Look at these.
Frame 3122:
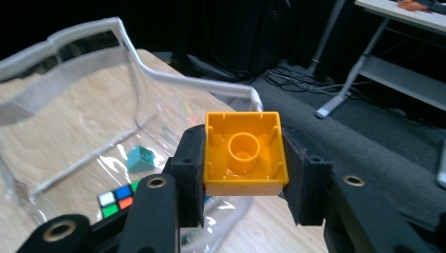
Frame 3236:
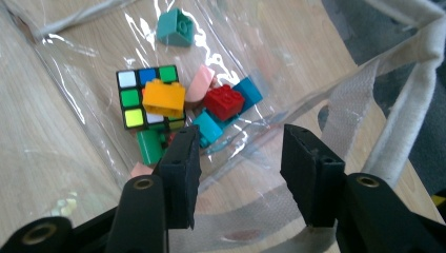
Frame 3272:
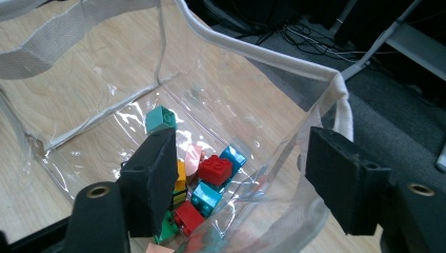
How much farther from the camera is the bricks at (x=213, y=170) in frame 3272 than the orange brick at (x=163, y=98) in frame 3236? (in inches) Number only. 3.7
